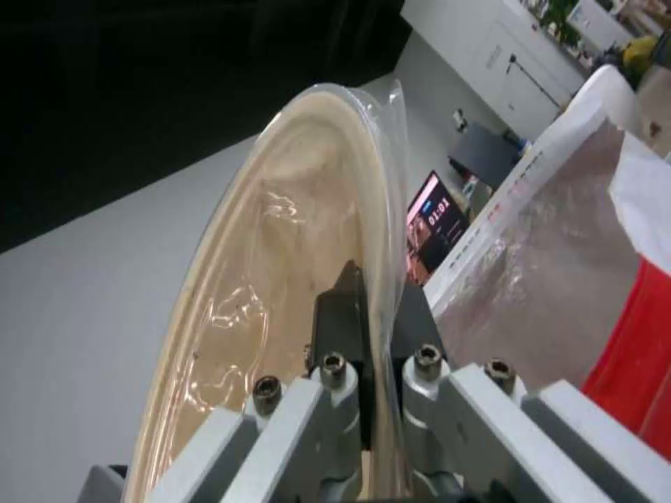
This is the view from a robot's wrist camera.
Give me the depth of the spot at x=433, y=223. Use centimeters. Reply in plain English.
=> The depth of the spot at x=433, y=223 is 141.6 cm.
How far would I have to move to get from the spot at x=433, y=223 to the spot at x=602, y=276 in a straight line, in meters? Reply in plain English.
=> The vector from the spot at x=433, y=223 to the spot at x=602, y=276 has a length of 1.077 m.
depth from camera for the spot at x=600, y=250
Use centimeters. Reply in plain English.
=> The spot at x=600, y=250 has a depth from the camera of 36.0 cm.
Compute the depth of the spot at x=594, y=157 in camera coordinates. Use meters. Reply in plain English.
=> The depth of the spot at x=594, y=157 is 0.324 m.
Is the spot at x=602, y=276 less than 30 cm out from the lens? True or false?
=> false
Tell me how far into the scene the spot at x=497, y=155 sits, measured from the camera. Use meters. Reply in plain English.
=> The spot at x=497, y=155 is at a depth of 1.907 m.
